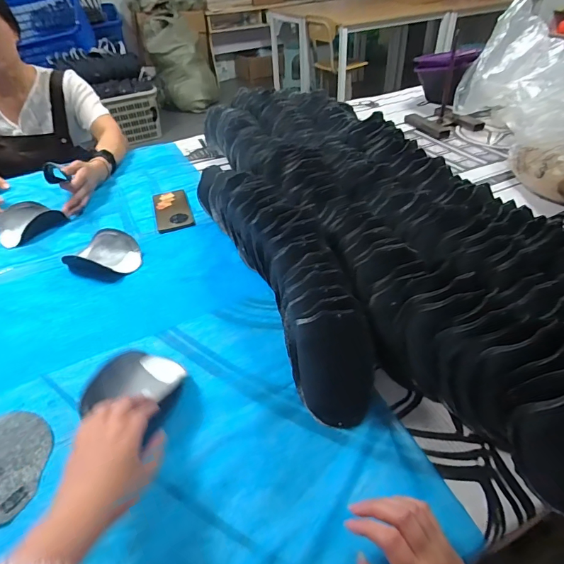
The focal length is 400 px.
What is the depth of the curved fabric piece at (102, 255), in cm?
73.9
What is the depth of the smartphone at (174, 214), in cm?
89.6
